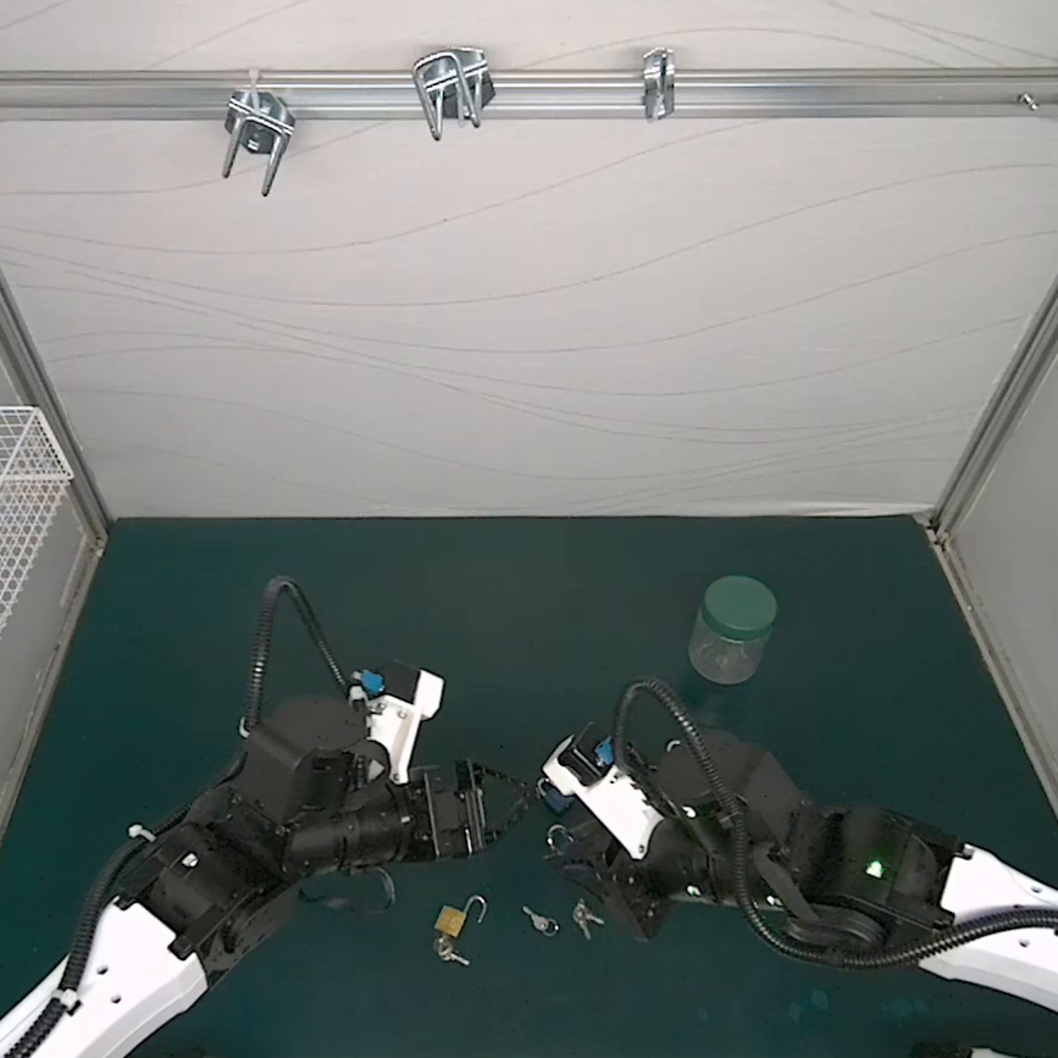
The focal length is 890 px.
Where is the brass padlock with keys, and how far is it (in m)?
(449, 923), 0.875 m
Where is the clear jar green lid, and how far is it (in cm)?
(726, 642), 102.7 cm
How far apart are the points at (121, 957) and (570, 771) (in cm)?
30.3
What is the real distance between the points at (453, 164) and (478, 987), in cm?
81.0
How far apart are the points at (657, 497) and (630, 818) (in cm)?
71.4
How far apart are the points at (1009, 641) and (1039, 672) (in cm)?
7.6
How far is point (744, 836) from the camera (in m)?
0.528
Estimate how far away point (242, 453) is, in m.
1.173
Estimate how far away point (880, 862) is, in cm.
51.8
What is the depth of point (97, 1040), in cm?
46.2
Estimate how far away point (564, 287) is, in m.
0.997
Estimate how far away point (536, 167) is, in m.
0.900
